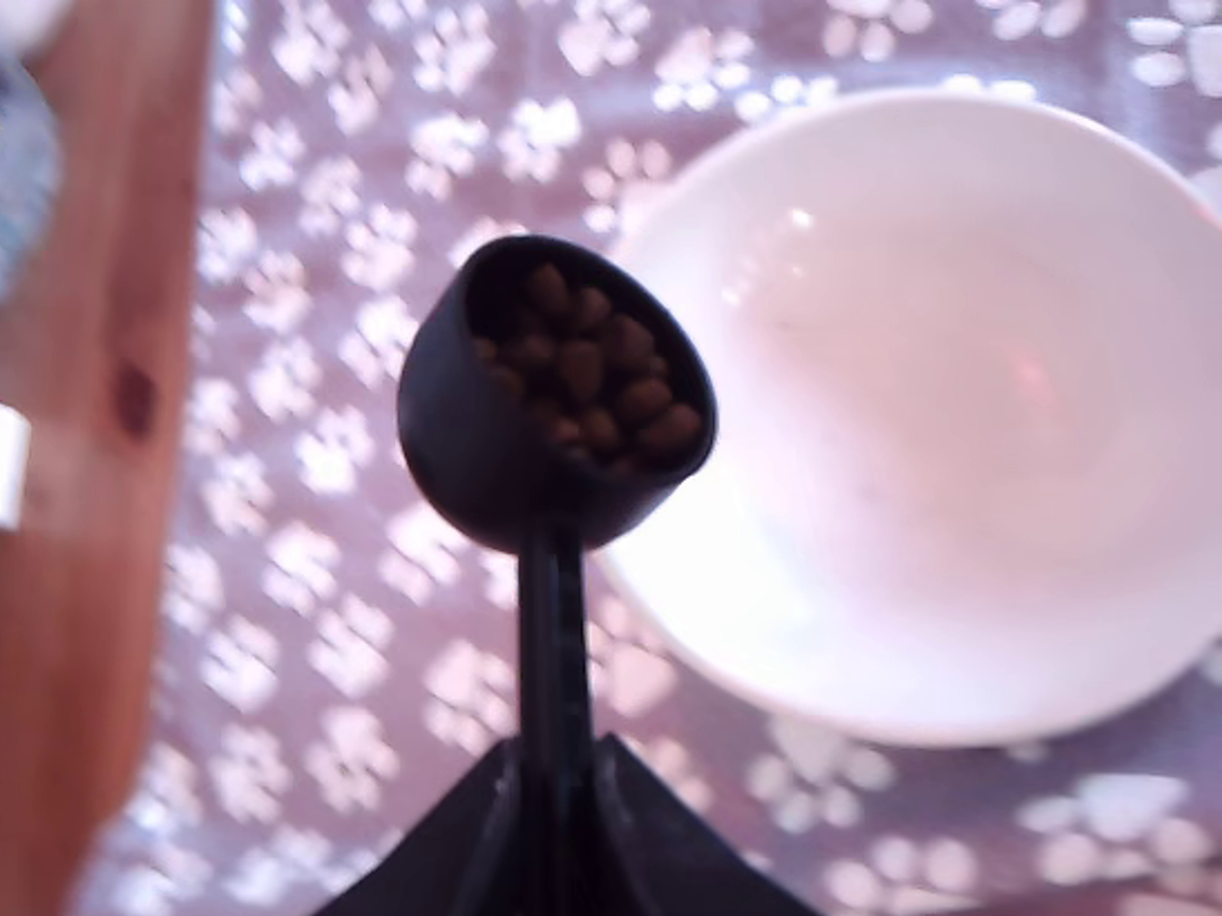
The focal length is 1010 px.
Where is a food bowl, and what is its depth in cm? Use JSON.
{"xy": [946, 530], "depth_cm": 21.3}
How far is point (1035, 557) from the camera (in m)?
0.20
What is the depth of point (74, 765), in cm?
41.1
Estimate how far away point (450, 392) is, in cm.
13.8
